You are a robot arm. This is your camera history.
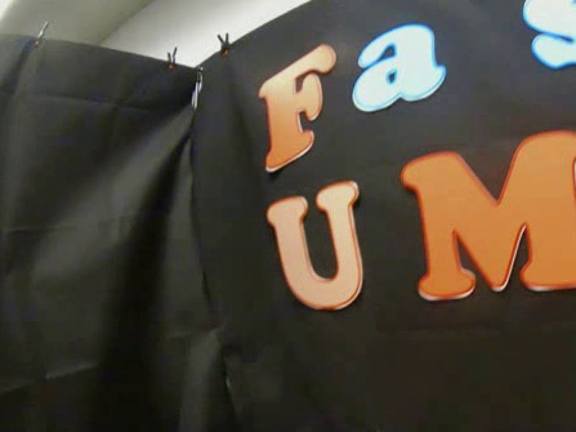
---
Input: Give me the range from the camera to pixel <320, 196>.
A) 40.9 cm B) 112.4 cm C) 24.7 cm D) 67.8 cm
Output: B)
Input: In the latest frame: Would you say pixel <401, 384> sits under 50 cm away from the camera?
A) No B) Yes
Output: A)
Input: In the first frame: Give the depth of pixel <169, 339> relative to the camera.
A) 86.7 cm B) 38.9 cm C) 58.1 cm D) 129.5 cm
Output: D)
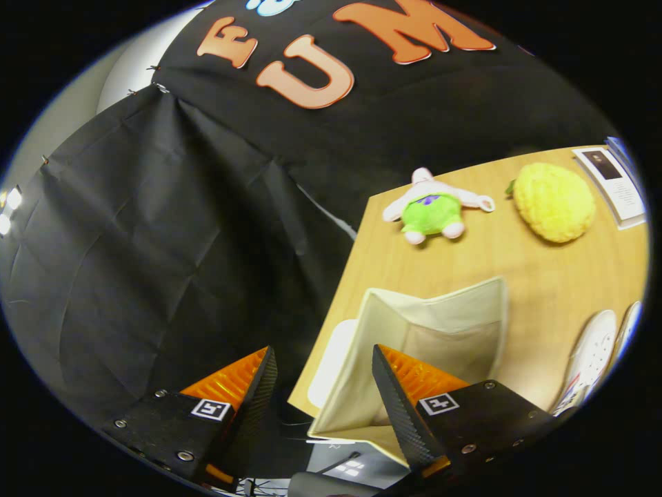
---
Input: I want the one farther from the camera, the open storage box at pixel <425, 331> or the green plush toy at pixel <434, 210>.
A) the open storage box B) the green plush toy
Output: B)
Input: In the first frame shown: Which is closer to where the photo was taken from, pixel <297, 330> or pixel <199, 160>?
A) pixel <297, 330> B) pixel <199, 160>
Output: A)
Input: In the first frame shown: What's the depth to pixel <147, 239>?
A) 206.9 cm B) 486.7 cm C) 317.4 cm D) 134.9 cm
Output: D)
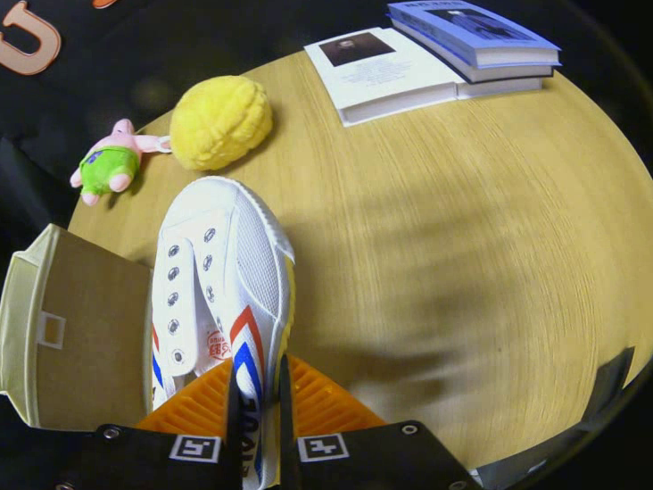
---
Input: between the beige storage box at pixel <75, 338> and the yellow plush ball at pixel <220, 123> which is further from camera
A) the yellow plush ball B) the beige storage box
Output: A)
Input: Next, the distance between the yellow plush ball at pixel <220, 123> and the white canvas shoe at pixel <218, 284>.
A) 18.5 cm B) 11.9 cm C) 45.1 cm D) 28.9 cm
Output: D)
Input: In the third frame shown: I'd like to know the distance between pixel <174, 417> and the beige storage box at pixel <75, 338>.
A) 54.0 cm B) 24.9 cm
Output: B)
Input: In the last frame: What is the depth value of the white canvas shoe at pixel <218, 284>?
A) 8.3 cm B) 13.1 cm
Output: B)
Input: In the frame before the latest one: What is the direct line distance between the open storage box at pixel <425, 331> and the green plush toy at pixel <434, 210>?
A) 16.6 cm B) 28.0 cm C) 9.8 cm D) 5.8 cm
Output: B)
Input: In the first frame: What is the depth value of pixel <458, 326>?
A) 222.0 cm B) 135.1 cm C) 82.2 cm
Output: C)
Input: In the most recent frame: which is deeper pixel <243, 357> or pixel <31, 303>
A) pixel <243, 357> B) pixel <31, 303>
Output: B)
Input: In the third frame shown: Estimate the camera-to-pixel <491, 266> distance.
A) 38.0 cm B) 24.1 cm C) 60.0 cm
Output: B)
